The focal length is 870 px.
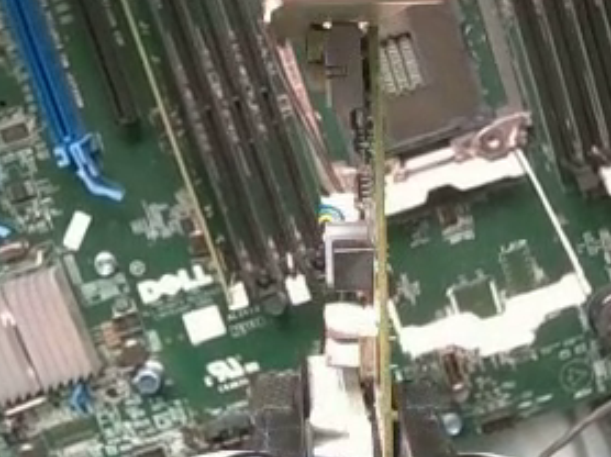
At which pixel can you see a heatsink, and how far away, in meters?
(18, 335), 0.307 meters

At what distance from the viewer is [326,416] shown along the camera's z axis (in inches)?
5.59

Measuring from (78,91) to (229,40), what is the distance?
0.056 meters

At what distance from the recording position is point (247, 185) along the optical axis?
0.303m

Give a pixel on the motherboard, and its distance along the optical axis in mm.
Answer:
(473, 288), 321 mm

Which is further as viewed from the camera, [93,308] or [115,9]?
[93,308]

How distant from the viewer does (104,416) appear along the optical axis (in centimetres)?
32.6

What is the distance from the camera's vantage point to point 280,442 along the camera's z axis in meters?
0.127

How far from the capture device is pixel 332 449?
130mm

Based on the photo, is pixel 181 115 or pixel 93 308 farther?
pixel 93 308

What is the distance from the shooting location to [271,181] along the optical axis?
0.304m

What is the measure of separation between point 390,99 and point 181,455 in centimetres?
15.3

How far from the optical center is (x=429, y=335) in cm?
27.4

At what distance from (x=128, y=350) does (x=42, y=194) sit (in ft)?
0.211

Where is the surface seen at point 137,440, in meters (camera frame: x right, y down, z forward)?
(-0.063, 0.078, 0.330)

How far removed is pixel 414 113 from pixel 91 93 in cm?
11.3

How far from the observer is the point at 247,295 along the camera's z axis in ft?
1.012

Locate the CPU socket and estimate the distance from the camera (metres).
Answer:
[440, 80], 0.299 metres

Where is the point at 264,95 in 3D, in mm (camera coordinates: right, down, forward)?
(-14, -46, 296)
